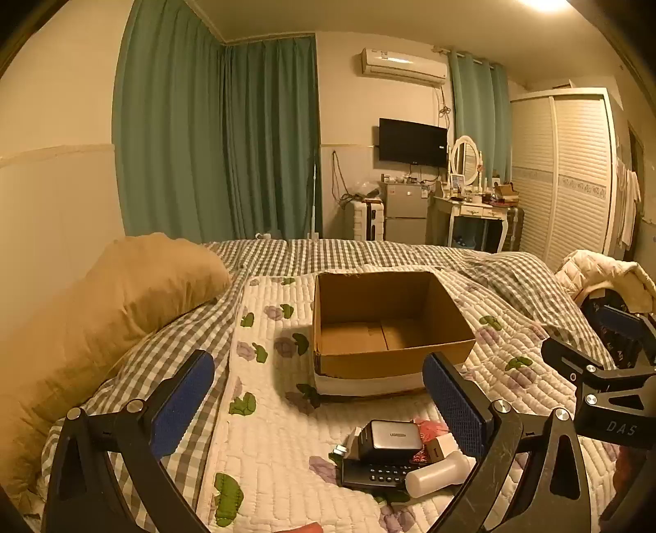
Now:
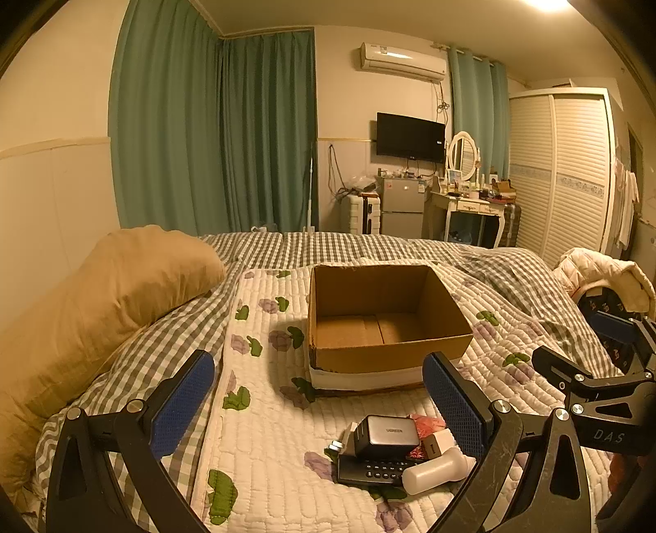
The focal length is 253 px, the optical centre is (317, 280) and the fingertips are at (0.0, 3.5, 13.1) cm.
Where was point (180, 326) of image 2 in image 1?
[186, 333]
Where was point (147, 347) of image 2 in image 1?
[154, 353]
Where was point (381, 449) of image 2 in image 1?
[384, 453]
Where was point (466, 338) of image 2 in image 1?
[469, 343]
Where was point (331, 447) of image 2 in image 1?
[336, 452]
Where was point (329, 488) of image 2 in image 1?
[334, 491]
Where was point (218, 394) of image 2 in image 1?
[224, 399]
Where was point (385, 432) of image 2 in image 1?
[388, 437]
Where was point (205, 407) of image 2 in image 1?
[212, 413]
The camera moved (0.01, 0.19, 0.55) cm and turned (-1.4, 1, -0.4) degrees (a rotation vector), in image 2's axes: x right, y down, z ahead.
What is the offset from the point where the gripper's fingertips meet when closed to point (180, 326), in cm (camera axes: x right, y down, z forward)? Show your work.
Match in image 1: (186, 333)
Lens distortion: too large to triangulate
Depth ≈ 30.0 cm
Right of the camera ≈ -18.5 cm
Down from the camera ≈ 6.1 cm
Offset = (right, down, depth) - fingertips = (-18.5, 6.1, 30.0) - (0.0, 3.5, 13.1) = (-18.5, 2.6, 16.9) cm
If I closed now, would that point be between the fingertips? no
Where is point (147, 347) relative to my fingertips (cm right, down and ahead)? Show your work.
Match in image 1: (154, 353)
Lens distortion: too large to triangulate
Depth ≈ 25.3 cm
Right of the camera ≈ -21.2 cm
Down from the camera ≈ 8.3 cm
Offset = (right, down, depth) - fingertips = (-21.2, 8.3, 25.3) - (0.0, 3.5, 13.1) = (-21.2, 4.8, 12.2) cm
If I closed now, would that point be between the fingertips? no
